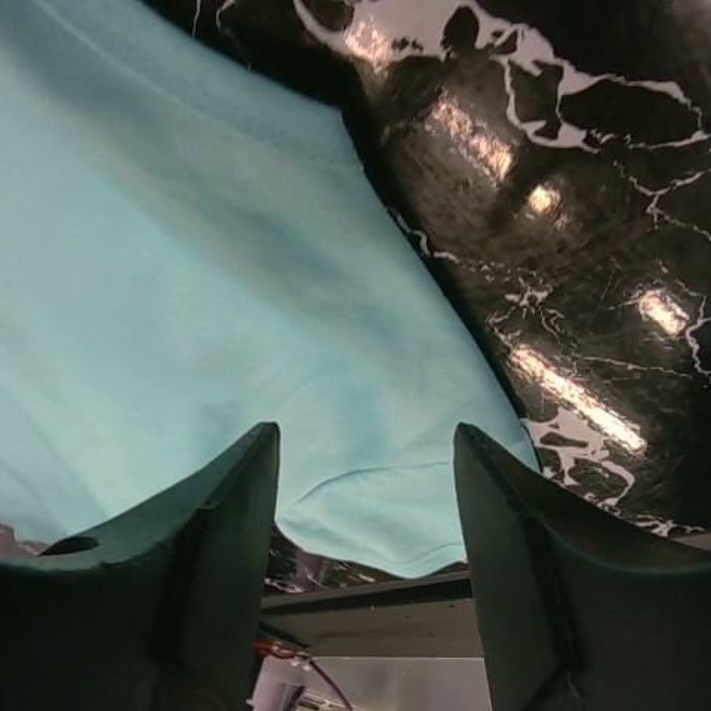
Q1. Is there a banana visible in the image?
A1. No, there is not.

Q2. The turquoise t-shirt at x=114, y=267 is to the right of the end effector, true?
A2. no

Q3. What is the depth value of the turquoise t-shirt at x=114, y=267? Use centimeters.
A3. 19.8

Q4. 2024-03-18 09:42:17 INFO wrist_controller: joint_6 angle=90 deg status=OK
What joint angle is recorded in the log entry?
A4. 90 degrees

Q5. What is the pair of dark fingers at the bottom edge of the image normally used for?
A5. Grasping and holding objects.

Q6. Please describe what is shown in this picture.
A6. Two dark gripper fingers are positioned over a light blue piece of fabric lying on a glossy black surface with white marble-like veins.

